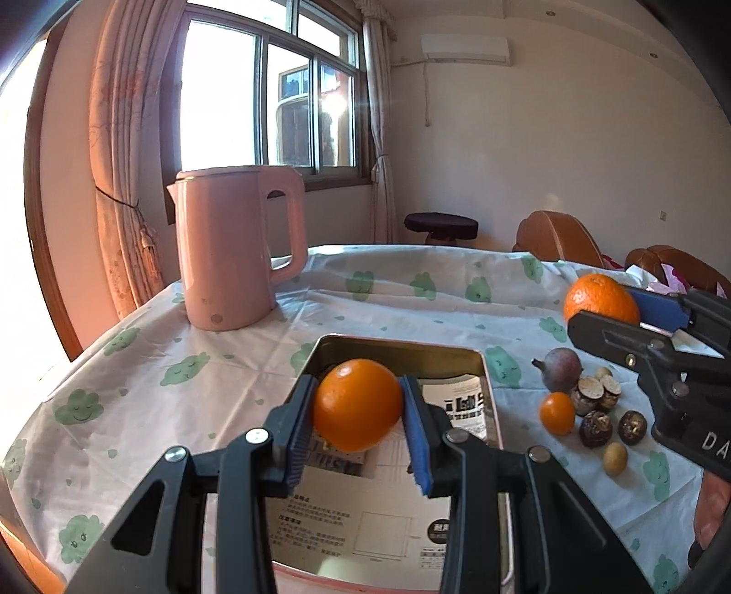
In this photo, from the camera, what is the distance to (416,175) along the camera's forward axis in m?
2.301

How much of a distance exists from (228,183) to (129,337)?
23.7cm

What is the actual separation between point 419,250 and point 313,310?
20.1cm

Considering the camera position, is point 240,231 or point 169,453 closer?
point 169,453

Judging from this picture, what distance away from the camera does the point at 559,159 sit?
1672 millimetres

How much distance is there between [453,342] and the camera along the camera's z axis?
31.7cm

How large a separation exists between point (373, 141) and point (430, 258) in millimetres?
2079

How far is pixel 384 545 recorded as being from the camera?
12.7cm

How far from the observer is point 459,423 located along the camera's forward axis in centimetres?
20.9

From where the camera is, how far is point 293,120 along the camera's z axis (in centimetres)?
141.0

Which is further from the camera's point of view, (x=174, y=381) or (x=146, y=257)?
(x=146, y=257)

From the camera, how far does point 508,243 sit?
87.04 inches

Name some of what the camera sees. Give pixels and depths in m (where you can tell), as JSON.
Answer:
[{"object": "metal tray", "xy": [402, 352], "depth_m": 0.249}, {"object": "tabletop", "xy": [229, 366], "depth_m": 0.278}, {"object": "window", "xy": [283, 92]}, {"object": "pink kettle", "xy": [233, 247], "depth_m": 0.323}]

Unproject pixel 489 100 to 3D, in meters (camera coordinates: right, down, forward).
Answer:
(1.149, -1.857, 1.708)

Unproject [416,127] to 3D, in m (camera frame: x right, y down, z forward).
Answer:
(0.535, -1.685, 2.099)

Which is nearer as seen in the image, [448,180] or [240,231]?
[240,231]

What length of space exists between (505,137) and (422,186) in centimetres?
92.9

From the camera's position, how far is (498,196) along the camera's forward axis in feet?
6.830
